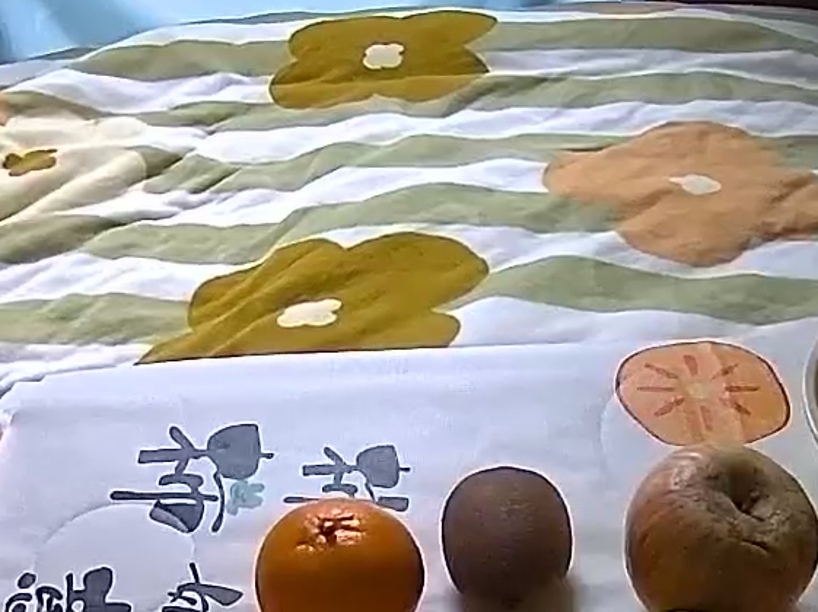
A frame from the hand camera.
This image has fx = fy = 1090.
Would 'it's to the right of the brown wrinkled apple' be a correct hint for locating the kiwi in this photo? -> no
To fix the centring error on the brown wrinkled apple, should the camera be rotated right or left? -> right
